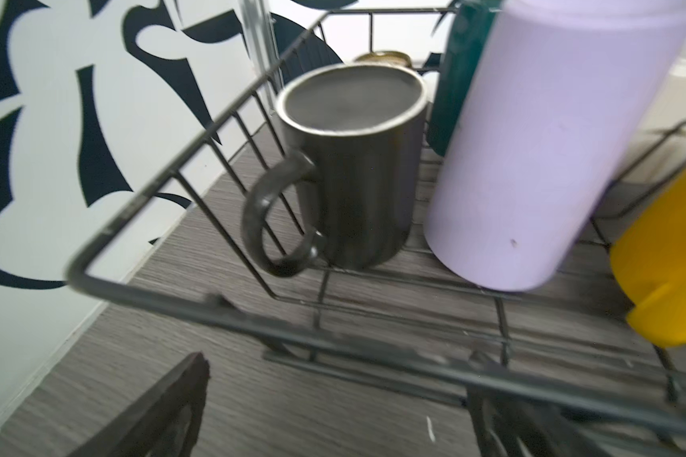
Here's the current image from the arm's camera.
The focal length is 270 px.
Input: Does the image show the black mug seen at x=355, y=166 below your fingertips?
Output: No.
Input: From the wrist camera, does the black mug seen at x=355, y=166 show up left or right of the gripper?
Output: It's right for the black mug seen at x=355, y=166.
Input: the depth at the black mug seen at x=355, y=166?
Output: It's 12.1 cm away.
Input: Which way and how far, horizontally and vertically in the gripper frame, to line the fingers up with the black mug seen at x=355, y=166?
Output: Move 1.1 cm to the right and 5.3 cm up.
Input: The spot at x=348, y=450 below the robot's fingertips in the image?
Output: Yes.
